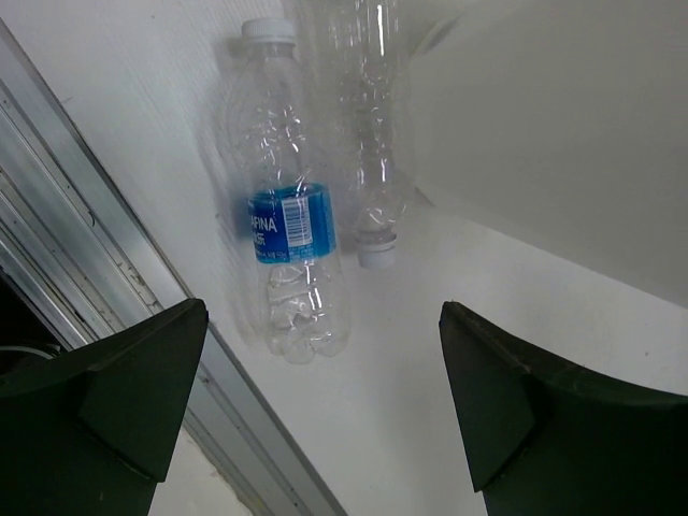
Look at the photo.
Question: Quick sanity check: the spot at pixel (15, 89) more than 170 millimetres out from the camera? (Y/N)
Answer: Y

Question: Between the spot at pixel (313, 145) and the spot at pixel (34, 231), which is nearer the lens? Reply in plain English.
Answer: The spot at pixel (34, 231) is closer to the camera.

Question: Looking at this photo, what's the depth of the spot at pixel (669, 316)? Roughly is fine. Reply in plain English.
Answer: Estimated at 605 millimetres.

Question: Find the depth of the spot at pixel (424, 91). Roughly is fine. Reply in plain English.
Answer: It's about 286 millimetres away.

